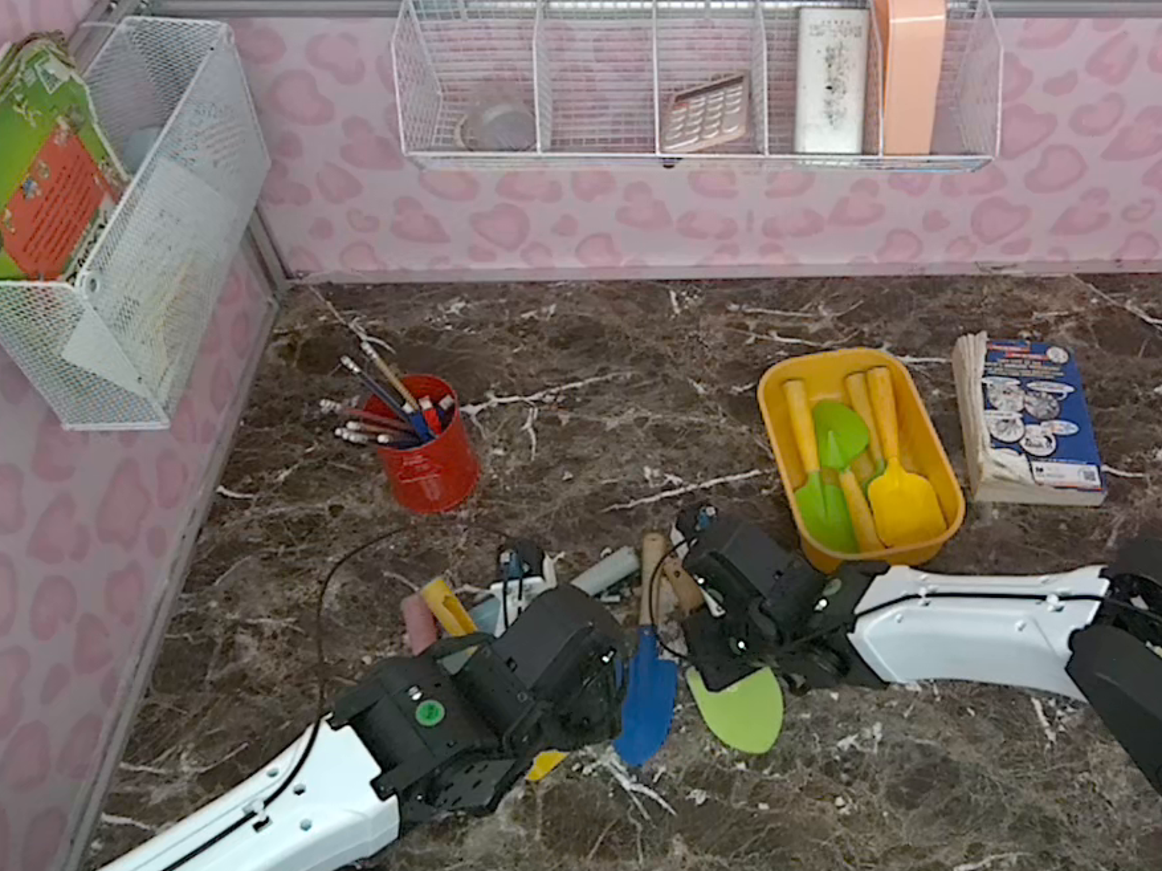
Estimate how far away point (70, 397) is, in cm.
78.9
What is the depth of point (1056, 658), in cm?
52.2
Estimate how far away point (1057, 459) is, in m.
1.029
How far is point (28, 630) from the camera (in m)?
0.836
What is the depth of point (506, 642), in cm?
60.0
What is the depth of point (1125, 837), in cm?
82.0
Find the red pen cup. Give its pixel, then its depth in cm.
(433, 472), 96.4 cm
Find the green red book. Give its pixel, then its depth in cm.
(29, 176), 73.6 cm
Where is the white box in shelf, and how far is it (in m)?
(834, 47), 0.935 m
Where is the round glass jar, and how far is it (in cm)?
(500, 118), 94.5 cm
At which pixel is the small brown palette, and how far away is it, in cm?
(696, 116), 96.8 cm
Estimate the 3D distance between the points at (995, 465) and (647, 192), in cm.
51.1
